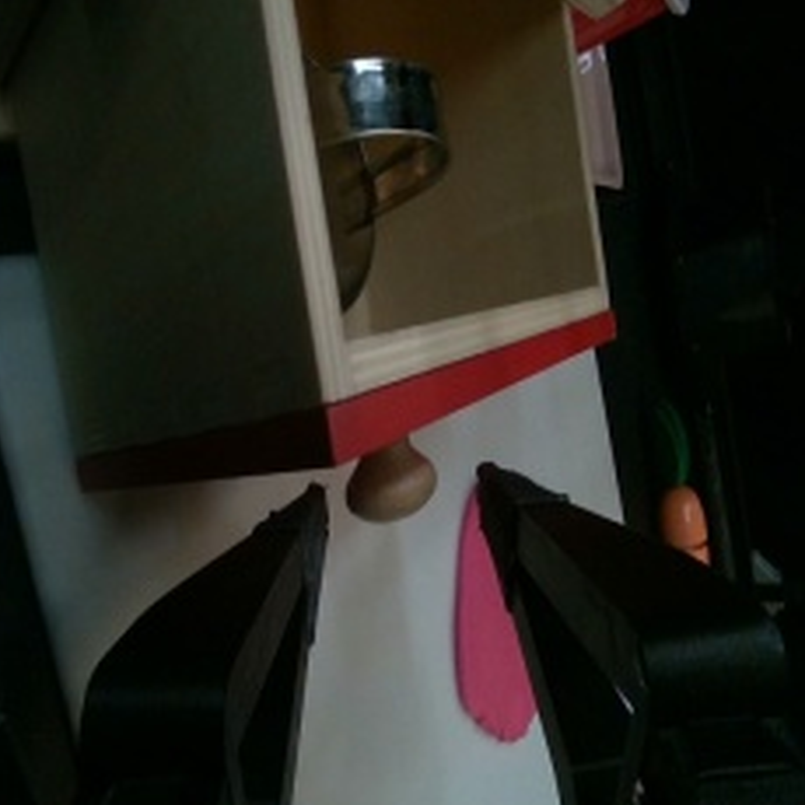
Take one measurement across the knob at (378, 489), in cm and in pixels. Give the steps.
Real span ≈ 2.1 cm
Edge pixels: (346, 505), (431, 463)
Apparent span = √((431 − 346)² + (505 − 463)²) = 95 px
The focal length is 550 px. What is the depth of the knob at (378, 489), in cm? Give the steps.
Depth = focal length × real span ÷ apparent span = 550 × 2.1 ÷ 95 = 12.2 cm
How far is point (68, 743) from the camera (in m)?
0.119
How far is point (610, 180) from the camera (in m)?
0.479
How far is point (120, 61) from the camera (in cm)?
8.5
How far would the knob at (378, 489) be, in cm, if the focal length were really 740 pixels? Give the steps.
Depth = focal length × real span ÷ apparent span = 740 × 2.1 ÷ 95 = 16.4 cm
